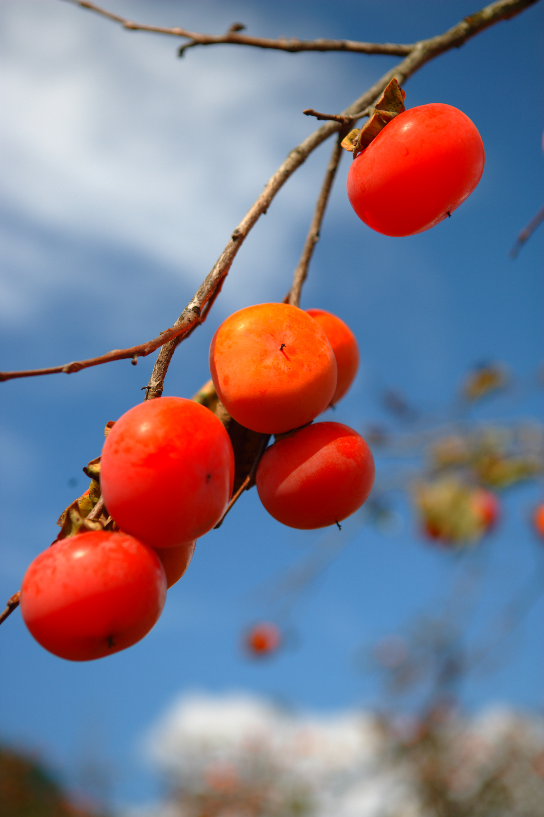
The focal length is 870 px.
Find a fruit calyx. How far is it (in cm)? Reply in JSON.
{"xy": [377, 118], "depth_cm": 43.4}
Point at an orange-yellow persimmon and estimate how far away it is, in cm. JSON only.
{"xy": [273, 367], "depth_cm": 39.3}
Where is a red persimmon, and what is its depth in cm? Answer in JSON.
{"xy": [167, 470], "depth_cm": 35.3}
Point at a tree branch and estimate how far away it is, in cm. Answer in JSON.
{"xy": [315, 225], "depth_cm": 47.9}
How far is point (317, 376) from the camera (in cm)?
40.1
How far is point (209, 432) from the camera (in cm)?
36.4
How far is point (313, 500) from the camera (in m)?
0.405
